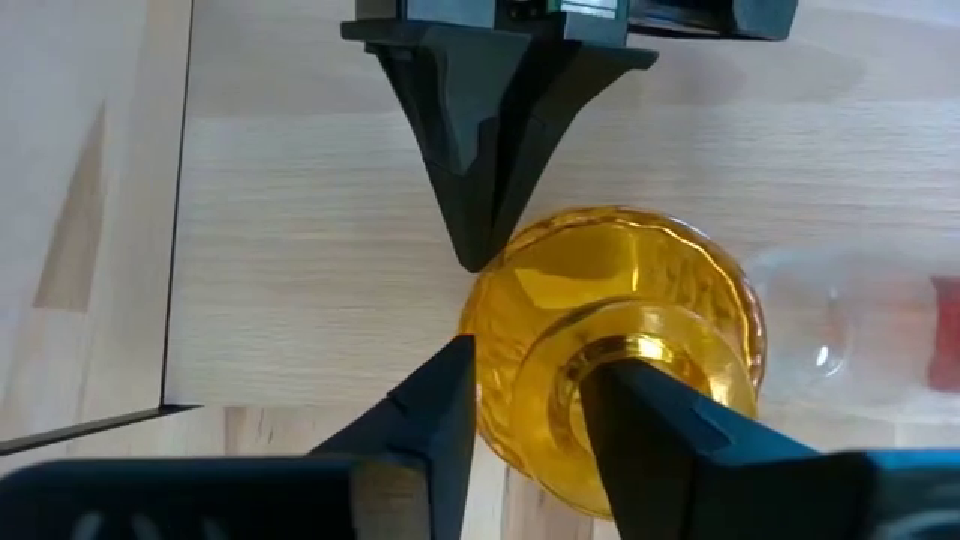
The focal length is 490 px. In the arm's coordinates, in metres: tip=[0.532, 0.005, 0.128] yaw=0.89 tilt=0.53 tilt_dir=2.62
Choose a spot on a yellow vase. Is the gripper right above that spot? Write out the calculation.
Yellow vase: at (608, 285)
Going straight down, the gripper lands at: (536, 354)
Gap right in the picture ≈ 0.017 m
Gap up in the picture ≈ 0.015 m
Picture right, in the arm's axes = (cos(yaw), sin(yaw)) = (cos(0.89), sin(0.89)) = (0.629, 0.777)
Picture up, in the arm's axes = (-sin(yaw), cos(yaw)) = (-0.777, 0.629)
Move = gap right · picture right + gap up · picture up = 0.017 · (0.629, 0.777) + 0.015 · (-0.777, 0.629) = (-0.001, 0.023) m
Target = tip + move = (0.532, 0.005) + (-0.001, 0.023) = (0.531, 0.028) m
Distance to move = √((-0.001)² + 0.023²) = 0.023 m
Lined up (within 0.02 m)? 0.023 ≥ 0.02, so no
